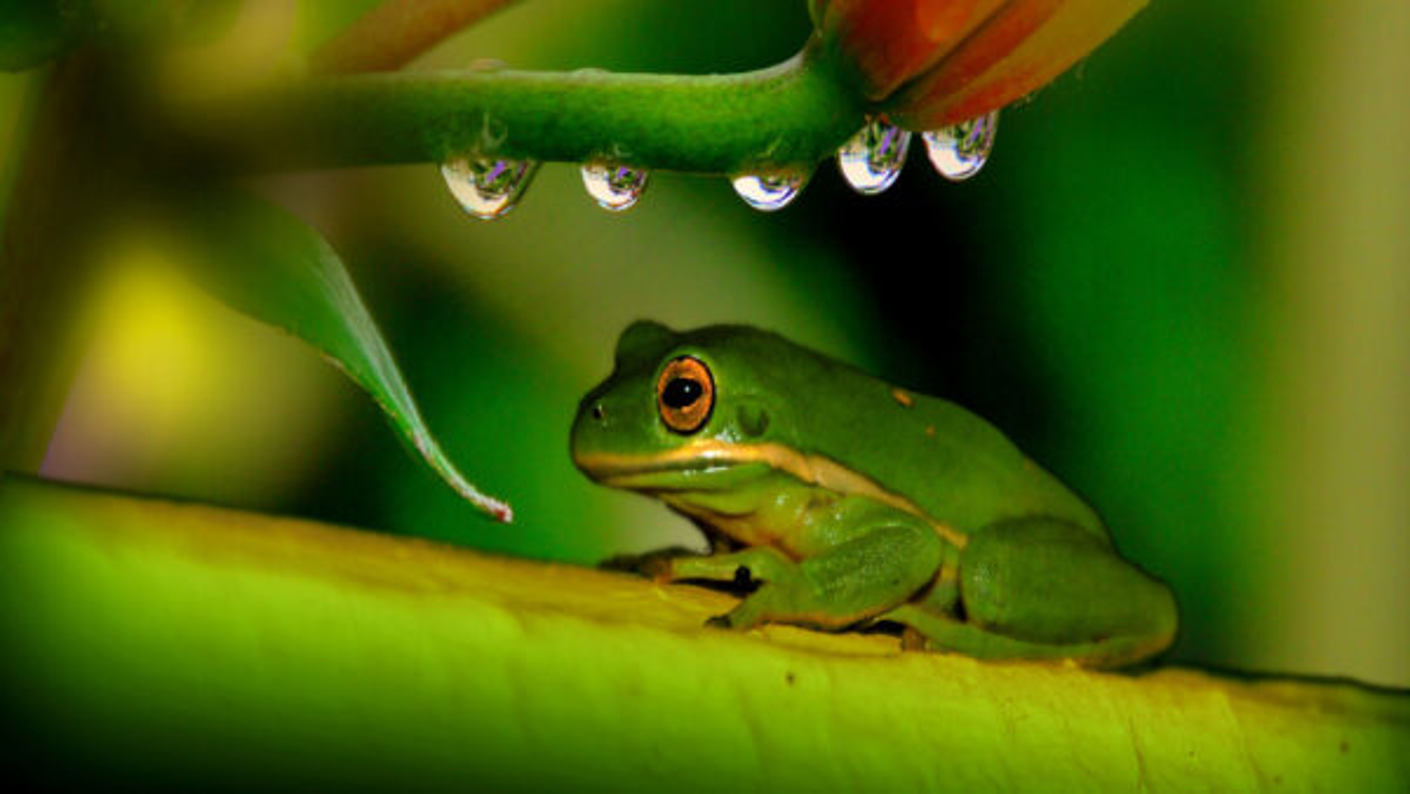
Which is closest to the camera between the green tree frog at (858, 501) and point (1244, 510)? Pretty sure it's the green tree frog at (858, 501).
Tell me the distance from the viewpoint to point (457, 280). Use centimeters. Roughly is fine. Roughly 15 centimeters.
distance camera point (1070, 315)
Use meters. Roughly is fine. Roughly 0.18 meters from the viewpoint.
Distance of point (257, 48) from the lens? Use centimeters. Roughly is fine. Maybe 9 centimeters.
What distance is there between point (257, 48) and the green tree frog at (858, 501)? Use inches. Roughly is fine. Around 3 inches, point to point.
